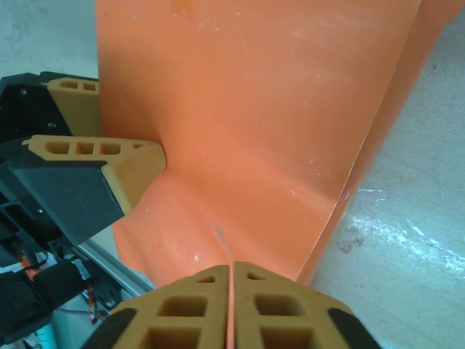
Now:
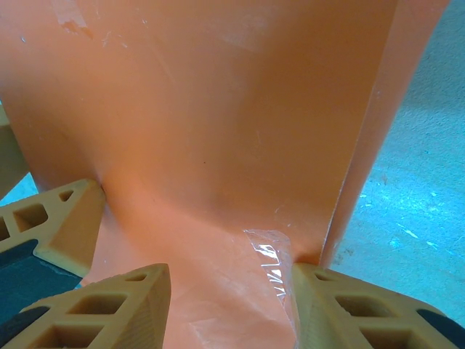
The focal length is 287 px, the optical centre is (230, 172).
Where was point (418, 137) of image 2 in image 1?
[435, 142]
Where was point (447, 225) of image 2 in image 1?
[451, 225]
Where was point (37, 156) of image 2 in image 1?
[115, 109]
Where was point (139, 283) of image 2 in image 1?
on the gripper
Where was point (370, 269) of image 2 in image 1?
[375, 261]
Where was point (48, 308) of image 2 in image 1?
on the gripper
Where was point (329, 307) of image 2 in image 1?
on the gripper
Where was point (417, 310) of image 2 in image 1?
on the gripper
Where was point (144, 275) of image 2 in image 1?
on the gripper
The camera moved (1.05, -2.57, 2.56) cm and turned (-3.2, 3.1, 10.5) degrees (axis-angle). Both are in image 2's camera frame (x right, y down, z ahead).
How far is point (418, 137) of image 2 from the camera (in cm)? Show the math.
In image 1: (435, 142)
Lens distortion: small
Without the rotation = (435, 142) rotated by (3.2, -3.1, -10.5) degrees = (405, 92)
Parallax in y = 92 − 137 = -45 px
Pixels from centre = 92 − 172 = -80 px
Depth = (focal length × move down − pixels from centre × move ahead) / parallax = (287 × (-2.57) − (-80) × 2.56) / (-45) = (-737.59 − (-204.8)) / (-45) = -532.79 / (-45) = 11.8 cm
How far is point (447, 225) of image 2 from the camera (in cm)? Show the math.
In image 1: (451, 225)
Lens distortion: small
Without the rotation = (451, 225) rotated by (3.2, -3.1, -10.5) degrees = (431, 169)
Parallax in y = 169 − 225 = -56 px
Pixels from centre = 169 − 172 = -3 px
Depth = (focal length × move down − pixels from centre × move ahead) / parallax = (287 × (-2.57) − (-3) × 2.56) / (-56) = (-737.59 − (-7.68)) / (-56) = -729.91 / (-56) = 13.0 cm
